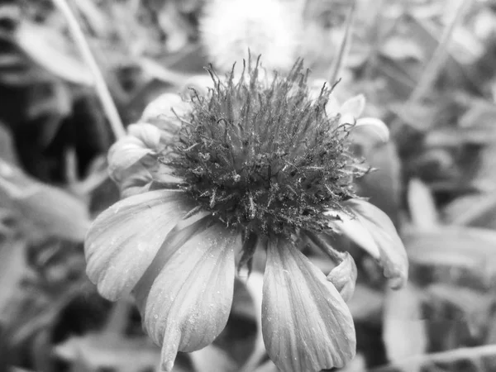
I'm about to grab the drooping petal at 130,239. How wide is it? Reply in plain English. -> Close to 0.009m.
Let's figure out how wide the flower disc florets at 264,154 is. Reply in plain English. -> Something like 0.026m.
what's the real distance the flower disc florets at 264,154 to the drooping petal at 130,239
Reply in plain English. -> Around 0.022m, point to point.
How far does the flower disc florets at 264,154 lie from the point of view of this shot? Reply in plain English. -> About 0.105m from the camera.
